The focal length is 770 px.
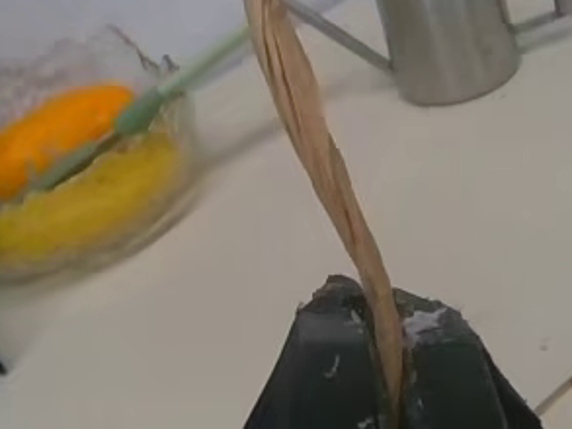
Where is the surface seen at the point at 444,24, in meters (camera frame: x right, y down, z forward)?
(0.086, -0.103, 0.420)

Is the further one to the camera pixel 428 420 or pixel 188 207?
pixel 188 207

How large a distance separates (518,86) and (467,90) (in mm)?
29

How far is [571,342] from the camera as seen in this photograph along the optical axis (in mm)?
280

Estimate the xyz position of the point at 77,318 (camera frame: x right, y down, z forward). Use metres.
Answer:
(-0.109, 0.055, 0.401)

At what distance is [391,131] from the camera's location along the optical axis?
17.59 inches

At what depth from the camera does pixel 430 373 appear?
0.230ft

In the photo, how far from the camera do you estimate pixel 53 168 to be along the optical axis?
43.8 centimetres

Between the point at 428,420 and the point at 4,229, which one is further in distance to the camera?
the point at 4,229

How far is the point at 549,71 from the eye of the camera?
0.44 m

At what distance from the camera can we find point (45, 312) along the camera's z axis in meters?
0.41

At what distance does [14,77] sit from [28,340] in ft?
0.69

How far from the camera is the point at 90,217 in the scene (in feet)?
1.40

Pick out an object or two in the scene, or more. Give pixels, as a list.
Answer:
- cord handle (301, 67)

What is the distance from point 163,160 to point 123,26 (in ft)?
0.52

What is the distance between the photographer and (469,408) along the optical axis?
6.6 centimetres

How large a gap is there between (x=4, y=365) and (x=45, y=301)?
4.5cm
